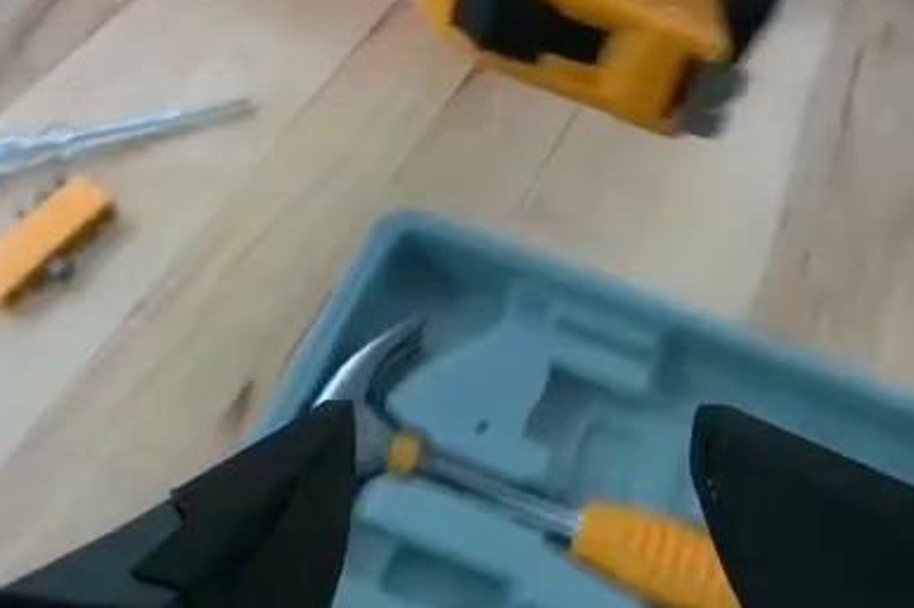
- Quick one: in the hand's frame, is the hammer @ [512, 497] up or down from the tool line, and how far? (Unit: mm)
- down by 67 mm
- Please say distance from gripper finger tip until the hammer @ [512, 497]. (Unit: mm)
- 107 mm
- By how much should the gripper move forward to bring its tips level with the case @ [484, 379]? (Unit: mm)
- 111 mm
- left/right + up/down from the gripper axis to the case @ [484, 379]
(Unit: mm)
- left by 7 mm, then down by 44 mm
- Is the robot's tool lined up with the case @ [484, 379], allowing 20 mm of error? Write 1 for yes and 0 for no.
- 0
